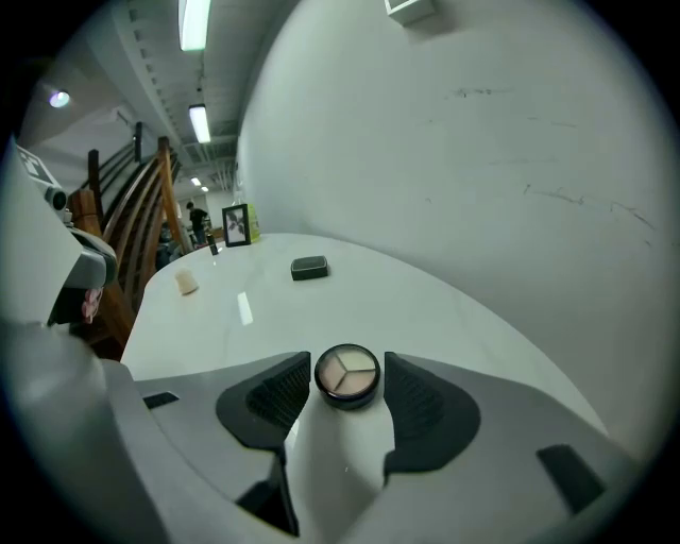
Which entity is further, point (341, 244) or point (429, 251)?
point (341, 244)

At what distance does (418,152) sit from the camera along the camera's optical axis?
0.24 m

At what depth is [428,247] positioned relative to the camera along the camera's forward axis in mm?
289

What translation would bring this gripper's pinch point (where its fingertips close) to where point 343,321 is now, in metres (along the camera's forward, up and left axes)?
(0.078, 0.003, -0.004)

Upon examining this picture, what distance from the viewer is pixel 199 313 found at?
19.8 cm

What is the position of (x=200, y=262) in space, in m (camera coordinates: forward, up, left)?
(0.422, 0.051, 0.477)

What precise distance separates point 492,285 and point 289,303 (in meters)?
0.32

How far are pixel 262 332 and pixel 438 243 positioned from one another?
0.31 meters

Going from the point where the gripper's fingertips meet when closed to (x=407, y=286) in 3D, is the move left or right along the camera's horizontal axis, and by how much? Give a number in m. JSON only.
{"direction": "right", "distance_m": 0.103}

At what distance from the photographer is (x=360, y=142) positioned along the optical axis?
1.067 ft

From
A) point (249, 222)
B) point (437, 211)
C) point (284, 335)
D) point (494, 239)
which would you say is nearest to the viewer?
point (284, 335)

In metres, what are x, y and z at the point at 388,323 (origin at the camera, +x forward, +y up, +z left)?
(0.177, -0.051, -0.048)

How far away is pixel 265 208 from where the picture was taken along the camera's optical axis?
133.6 centimetres

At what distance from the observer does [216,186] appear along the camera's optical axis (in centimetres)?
303.0

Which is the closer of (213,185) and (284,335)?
(284,335)

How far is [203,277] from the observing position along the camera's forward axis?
0.32 metres

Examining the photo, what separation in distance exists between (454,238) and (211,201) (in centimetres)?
494.3

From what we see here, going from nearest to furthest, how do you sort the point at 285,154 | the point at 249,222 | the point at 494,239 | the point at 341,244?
the point at 494,239
the point at 341,244
the point at 249,222
the point at 285,154

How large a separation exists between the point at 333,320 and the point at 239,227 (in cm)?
57.3

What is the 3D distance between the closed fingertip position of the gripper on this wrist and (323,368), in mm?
13

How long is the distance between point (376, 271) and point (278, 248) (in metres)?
0.33

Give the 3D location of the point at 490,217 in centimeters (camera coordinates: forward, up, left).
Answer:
(18.6, 9.2, -21.6)

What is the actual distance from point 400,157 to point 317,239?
35.5 centimetres

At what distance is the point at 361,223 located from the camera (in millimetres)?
420

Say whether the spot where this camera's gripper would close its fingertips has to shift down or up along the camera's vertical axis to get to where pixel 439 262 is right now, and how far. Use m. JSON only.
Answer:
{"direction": "up", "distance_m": 0.083}

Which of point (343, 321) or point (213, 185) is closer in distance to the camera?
point (343, 321)

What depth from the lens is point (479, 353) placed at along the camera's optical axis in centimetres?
12.4
